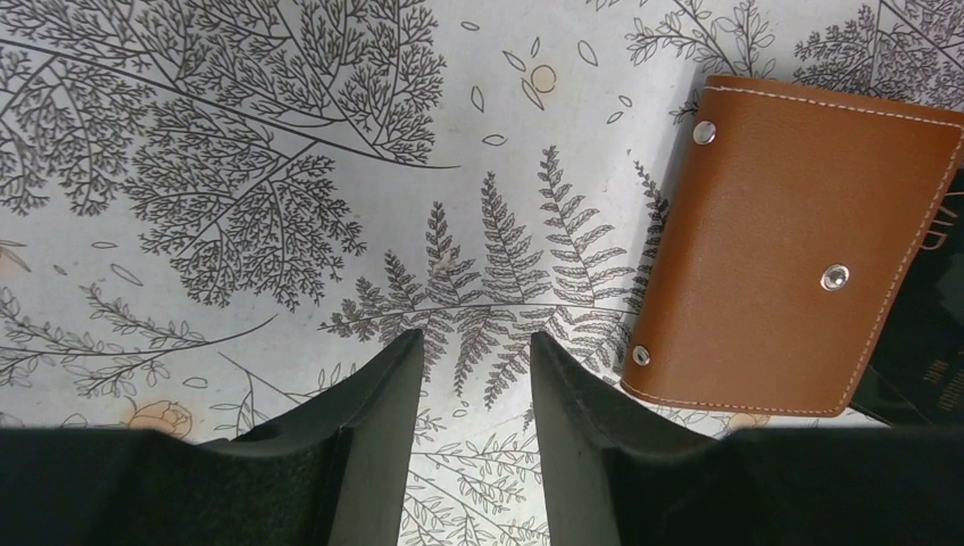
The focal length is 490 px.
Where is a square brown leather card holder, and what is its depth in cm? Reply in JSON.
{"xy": [796, 239], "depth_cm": 14.7}
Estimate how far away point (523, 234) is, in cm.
15.3
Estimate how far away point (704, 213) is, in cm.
14.4
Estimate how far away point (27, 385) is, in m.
0.145
